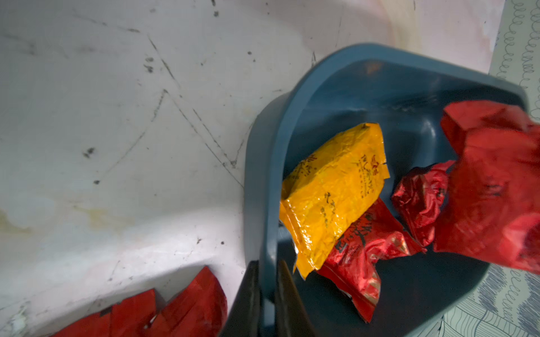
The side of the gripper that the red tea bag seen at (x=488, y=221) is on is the right.
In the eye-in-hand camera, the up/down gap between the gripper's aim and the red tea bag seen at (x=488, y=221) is 4 mm up.
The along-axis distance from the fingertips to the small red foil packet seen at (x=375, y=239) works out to 40 mm.
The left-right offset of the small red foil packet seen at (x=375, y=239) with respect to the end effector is 82 mm to the right.
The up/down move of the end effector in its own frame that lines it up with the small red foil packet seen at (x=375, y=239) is 22 mm down.
